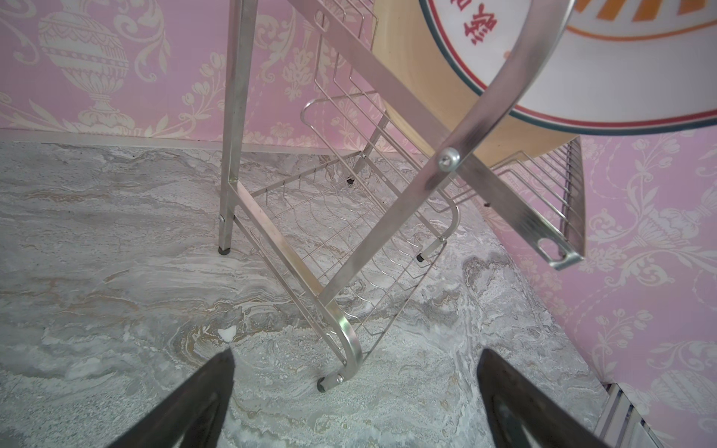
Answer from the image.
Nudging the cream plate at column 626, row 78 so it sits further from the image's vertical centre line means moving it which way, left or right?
Right.
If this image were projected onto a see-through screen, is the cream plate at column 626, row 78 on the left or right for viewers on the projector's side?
Right.
